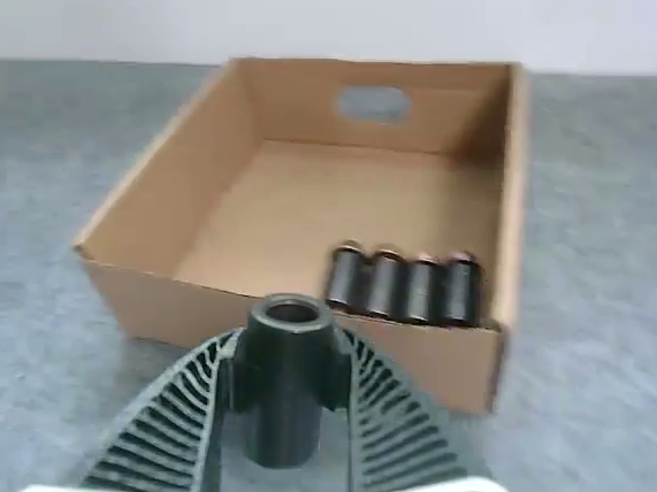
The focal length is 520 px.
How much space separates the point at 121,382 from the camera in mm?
262

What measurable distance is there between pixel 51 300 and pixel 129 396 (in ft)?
0.312

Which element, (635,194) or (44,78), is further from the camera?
(44,78)

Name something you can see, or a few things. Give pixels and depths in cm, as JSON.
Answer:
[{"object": "box", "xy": [373, 100], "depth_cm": 42.8}, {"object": "black sleeve", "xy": [287, 374], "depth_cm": 11.3}]

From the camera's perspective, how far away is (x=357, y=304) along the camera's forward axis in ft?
0.811

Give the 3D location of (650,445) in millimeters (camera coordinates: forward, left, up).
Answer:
(202, -128, -79)

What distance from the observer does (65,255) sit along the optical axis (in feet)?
1.112

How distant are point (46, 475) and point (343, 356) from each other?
188 millimetres

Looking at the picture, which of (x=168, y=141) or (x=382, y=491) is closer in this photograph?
(x=382, y=491)

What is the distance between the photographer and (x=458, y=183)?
0.328m

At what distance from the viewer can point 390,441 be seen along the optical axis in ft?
0.289

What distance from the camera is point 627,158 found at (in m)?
0.326

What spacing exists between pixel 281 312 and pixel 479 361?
10.3 centimetres

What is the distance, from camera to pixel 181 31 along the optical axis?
0.499 m

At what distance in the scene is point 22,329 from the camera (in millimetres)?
297

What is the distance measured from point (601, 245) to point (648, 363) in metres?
0.074

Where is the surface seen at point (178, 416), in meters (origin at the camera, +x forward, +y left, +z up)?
(0.095, 0.027, -0.031)

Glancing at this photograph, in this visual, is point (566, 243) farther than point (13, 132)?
No
